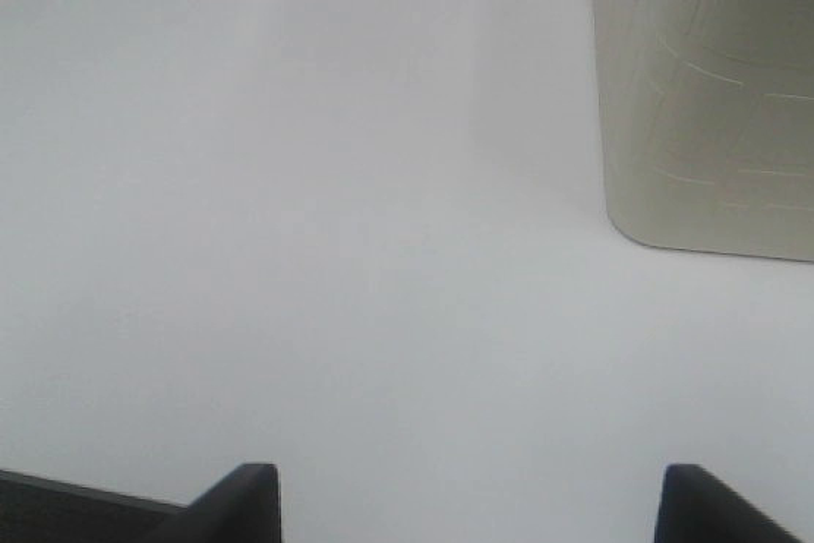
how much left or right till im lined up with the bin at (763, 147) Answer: right by 12.7 centimeters
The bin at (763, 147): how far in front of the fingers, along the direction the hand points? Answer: 20.9 centimeters
